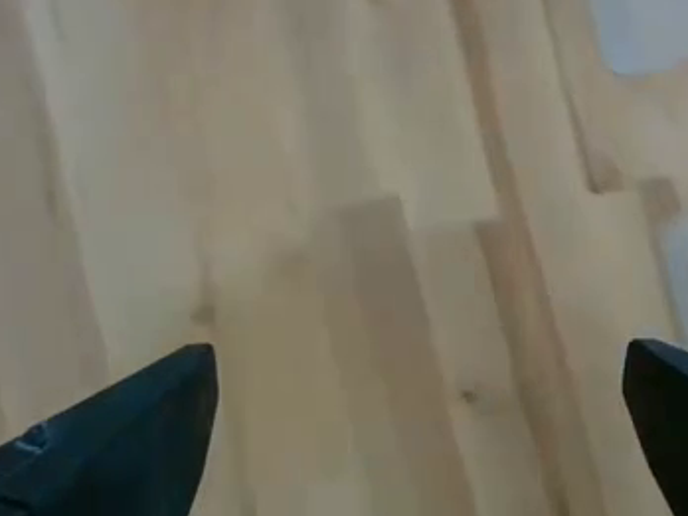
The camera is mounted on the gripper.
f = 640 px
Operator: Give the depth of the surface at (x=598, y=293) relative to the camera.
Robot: 0.290 metres
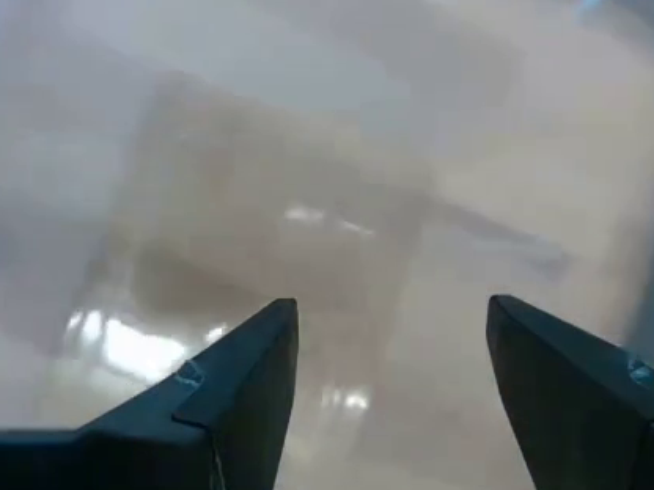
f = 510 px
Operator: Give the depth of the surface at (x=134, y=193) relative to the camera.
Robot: 0.230 metres
